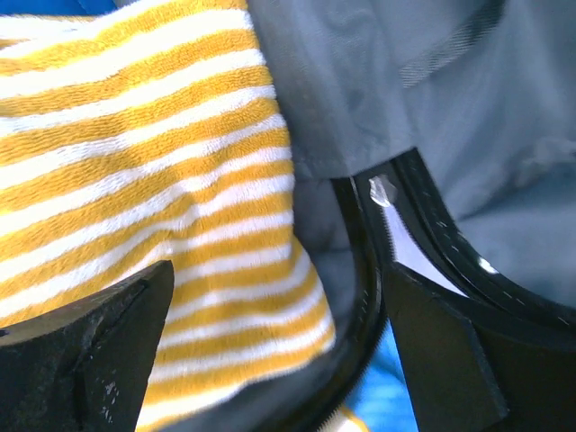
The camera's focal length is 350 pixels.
How far do I need to slide sideways to line up with the blue cloth near 379,400?
Answer: 7.4 cm right
Where along the depth axis is the blue cloth near 379,400, counting from the camera?
Answer: 26.9 cm
